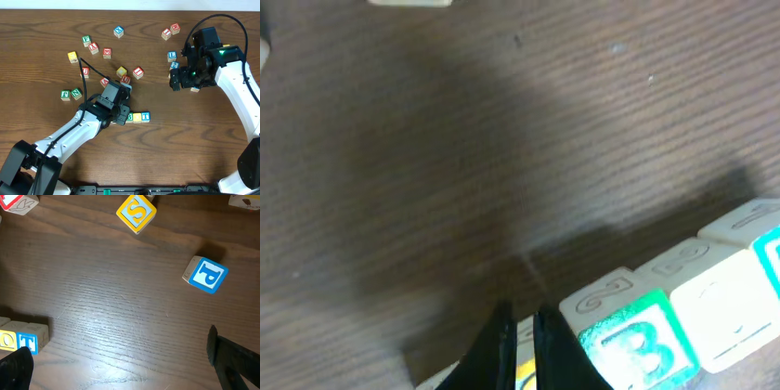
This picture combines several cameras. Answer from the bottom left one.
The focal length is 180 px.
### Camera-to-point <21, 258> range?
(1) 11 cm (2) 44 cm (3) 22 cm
3

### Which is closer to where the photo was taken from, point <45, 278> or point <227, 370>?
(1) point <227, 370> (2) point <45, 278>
1

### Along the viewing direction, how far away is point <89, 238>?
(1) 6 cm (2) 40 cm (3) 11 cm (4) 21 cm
4

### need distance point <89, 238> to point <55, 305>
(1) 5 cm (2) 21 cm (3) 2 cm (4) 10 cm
4

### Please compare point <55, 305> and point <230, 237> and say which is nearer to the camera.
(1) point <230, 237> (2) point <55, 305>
1

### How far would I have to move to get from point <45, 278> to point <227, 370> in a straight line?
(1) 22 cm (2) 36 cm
1

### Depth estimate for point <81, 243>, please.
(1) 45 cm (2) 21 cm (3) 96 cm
2

